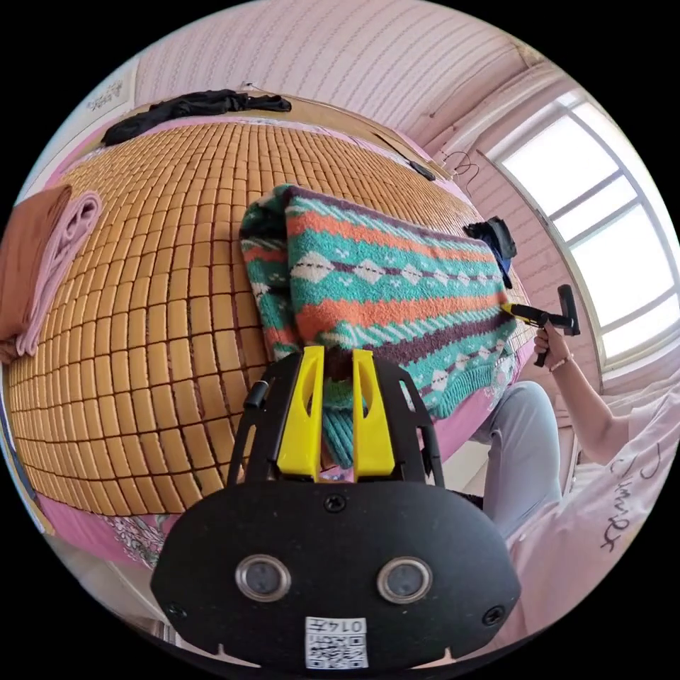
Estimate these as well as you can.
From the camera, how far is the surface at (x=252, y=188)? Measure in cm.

29.4 cm

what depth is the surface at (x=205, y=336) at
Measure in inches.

7.7 in

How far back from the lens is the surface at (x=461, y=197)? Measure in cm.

103.6 cm

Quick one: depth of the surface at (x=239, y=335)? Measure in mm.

215 mm

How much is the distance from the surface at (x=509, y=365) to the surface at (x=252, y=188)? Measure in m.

0.870 m

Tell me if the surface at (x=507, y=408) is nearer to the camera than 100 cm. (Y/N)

Y

